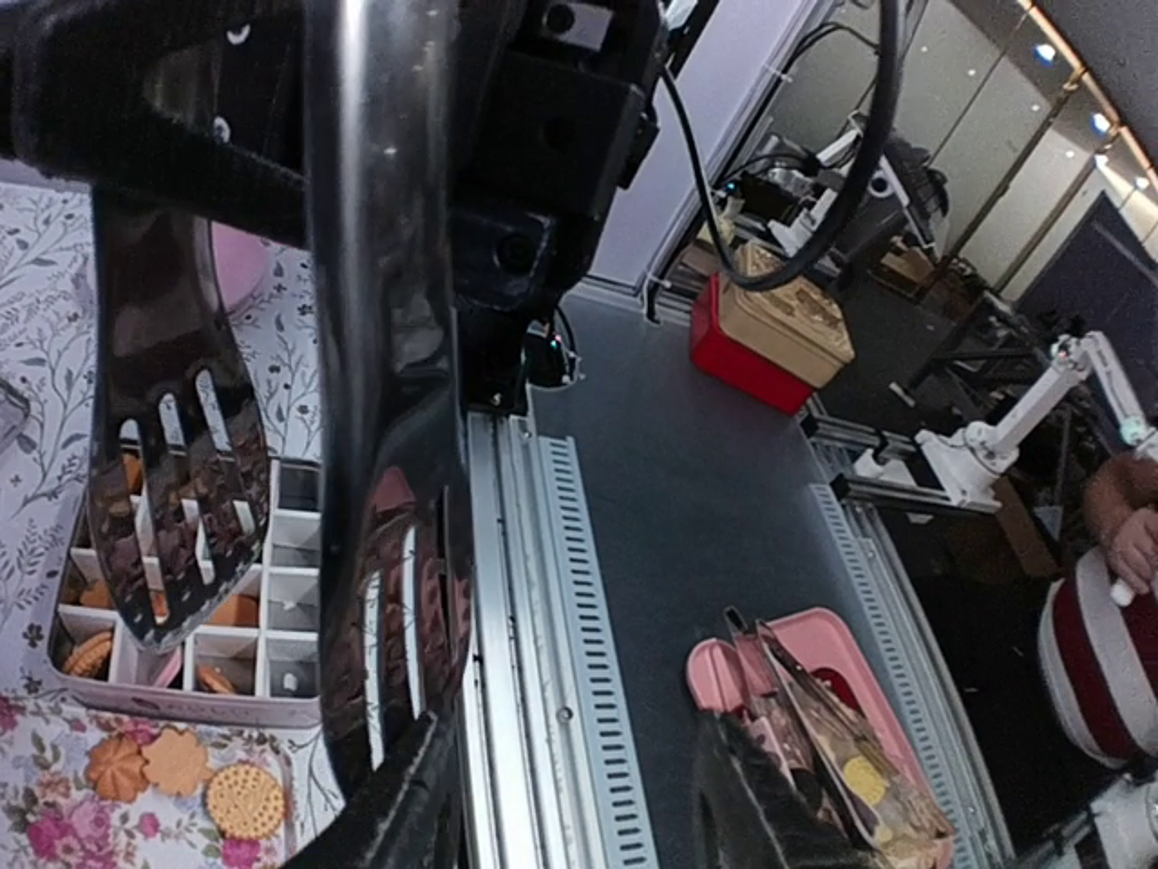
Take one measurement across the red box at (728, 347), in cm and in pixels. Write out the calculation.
Real span ≈ 19.8 cm
Endpoints: (694, 306), (782, 410)
Span in pixels = sqrt((782 - 694)^2 + (410 - 306)^2) = 136 px
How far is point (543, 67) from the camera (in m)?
0.10
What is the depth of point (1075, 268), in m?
2.65
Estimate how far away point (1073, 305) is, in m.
2.65
